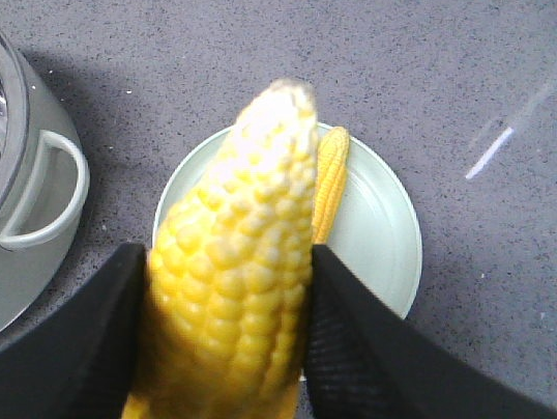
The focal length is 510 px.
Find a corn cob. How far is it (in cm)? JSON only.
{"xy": [224, 315], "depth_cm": 9.8}
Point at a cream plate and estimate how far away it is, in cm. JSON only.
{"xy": [376, 236], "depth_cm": 37.8}
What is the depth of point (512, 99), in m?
0.435
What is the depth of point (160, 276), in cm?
10.5
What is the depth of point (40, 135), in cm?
31.2
